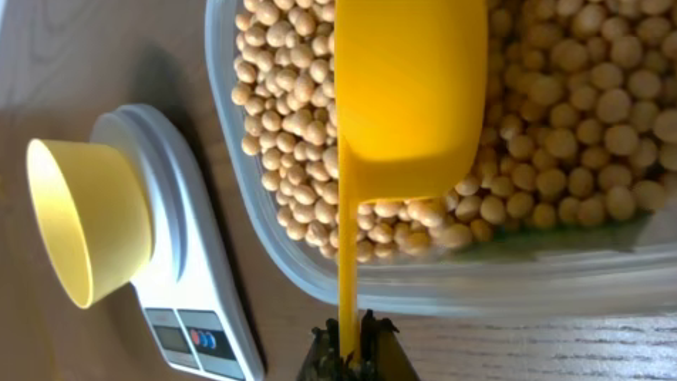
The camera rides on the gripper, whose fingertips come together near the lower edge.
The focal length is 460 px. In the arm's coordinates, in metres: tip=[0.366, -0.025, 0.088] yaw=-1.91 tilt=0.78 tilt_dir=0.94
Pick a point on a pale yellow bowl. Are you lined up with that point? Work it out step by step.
Pale yellow bowl: pixel (87, 195)
Where the gripper would land if lowered straight down: (432, 313)
Gap right in the picture ~ -0.237 m
Gap up in the picture ~ -0.004 m
Picture right, in the arm's axes = (cos(yaw), sin(yaw)) = (cos(-1.91), sin(-1.91)) = (-0.333, -0.943)
Picture up, in the arm's axes = (-sin(yaw), cos(yaw)) = (0.943, -0.333)
Move = gap right * picture right + gap up * picture up = -0.237 * (-0.333, -0.943) + (-0.004) * (0.943, -0.333) = (0.075, 0.225) m
Target = tip + move = (0.366, -0.025) + (0.075, 0.225) = (0.441, 0.200) m
Distance to move = sqrt(0.075**2 + 0.225**2) = 0.237 m
Lined up (within 0.02 m)? 0.237 >= 0.02, so no
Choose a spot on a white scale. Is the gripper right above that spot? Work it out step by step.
White scale: pixel (182, 285)
Where the gripper would land if lowered straight down: (432, 313)
Gap right in the picture ~ -0.243 m
Gap up in the picture ~ -0.081 m (measured in the arm's xy plane; from this camera angle, the point appears above the landing spot)
Picture right, in the arm's axes = (cos(yaw), sin(yaw)) = (cos(-1.91), sin(-1.91)) = (-0.333, -0.943)
Picture up, in the arm's axes = (-sin(yaw), cos(yaw)) = (0.943, -0.333)
Move = gap right * picture right + gap up * picture up = -0.243 * (-0.333, -0.943) + (-0.081) * (0.943, -0.333) = (0.005, 0.256) m
Target = tip + move = (0.366, -0.025) + (0.005, 0.256) = (0.371, 0.231) m
Distance to move = sqrt(0.005**2 + 0.256**2) = 0.256 m
Lined up (within 0.02 m)? 0.256 >= 0.02, so no
